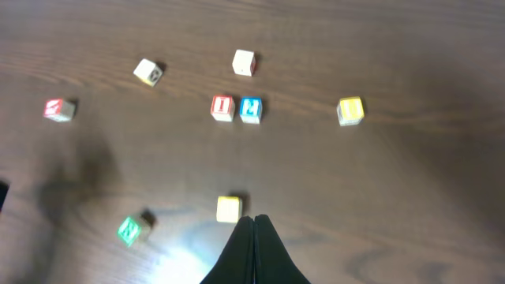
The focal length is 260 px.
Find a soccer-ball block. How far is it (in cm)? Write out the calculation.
Position in the image: (60, 109)
Edges: (56, 121), (62, 99)
Apparent size = sqrt((62 - 56)^2 + (121 - 99)^2) = 23 px
True size ≈ 4.2 cm
Distance from the camera = focal length * true size / apparent size = 260 * 4.2 / 23 = 47.5 cm
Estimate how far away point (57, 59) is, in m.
0.525
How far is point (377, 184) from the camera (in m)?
0.367
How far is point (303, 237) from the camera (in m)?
0.361
